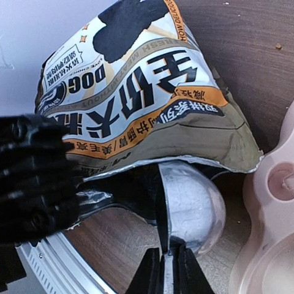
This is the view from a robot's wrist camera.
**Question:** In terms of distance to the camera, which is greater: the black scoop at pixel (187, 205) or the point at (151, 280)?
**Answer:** The black scoop at pixel (187, 205)

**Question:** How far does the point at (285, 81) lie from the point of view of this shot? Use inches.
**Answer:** About 8.6in

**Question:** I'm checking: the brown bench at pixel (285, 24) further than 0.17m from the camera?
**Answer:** Yes

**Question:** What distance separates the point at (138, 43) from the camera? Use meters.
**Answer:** About 0.202m

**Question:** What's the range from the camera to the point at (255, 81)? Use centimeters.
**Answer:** About 24.2cm

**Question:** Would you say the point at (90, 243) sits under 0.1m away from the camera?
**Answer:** No

